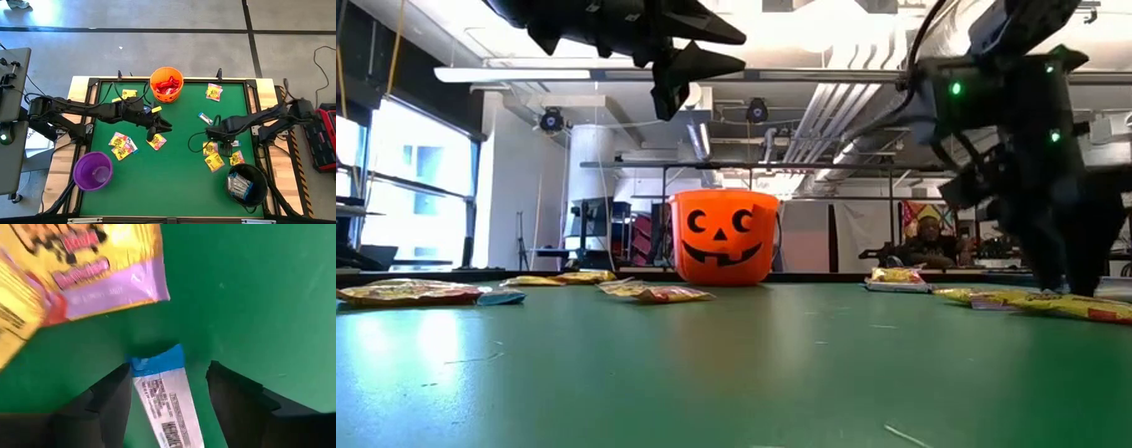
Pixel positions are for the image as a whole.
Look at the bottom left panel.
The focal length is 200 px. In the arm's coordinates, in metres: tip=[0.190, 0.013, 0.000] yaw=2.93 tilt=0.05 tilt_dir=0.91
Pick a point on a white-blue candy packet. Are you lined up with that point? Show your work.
White-blue candy packet: at (161, 392)
Spot straight below the gripper: (172, 369)
Gap right in the picture ~ -0.006 m
Gap up in the picture ~ -0.016 m
Picture right, in the arm's axes = (cos(yaw), sin(yaw)) = (cos(2.93), sin(2.93)) = (-0.978, 0.210)
Picture up, in the arm's axes = (-sin(yaw), cos(yaw)) = (-0.210, -0.978)
Move = gap right * picture right + gap up * picture up = -0.006 * (-0.978, 0.210) + (-0.016) * (-0.210, -0.978) = (0.009, 0.014) m
Target = tip + move = (0.190, 0.013) + (0.009, 0.014) = (0.199, 0.027) m
Distance to move = sqrt(0.009**2 + 0.014**2) = 0.017 m
Lined up (within 0.02 m)? 0.017 < 0.02, so yes
